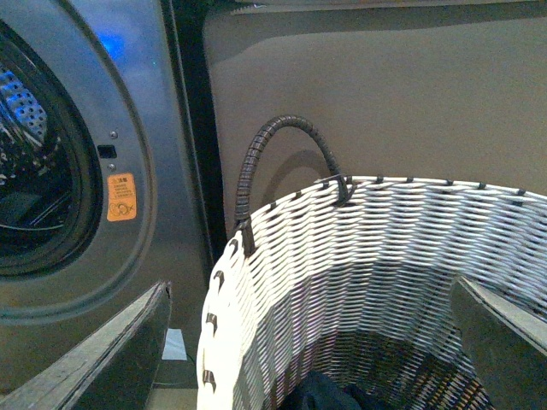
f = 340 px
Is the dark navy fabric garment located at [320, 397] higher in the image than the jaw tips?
No.

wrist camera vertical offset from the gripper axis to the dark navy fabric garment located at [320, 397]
Down by 36.5 cm.

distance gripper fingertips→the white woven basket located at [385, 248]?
34.5 cm.

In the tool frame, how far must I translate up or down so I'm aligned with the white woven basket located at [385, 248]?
Down by 18.2 cm.

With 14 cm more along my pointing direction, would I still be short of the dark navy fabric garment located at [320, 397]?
Yes.

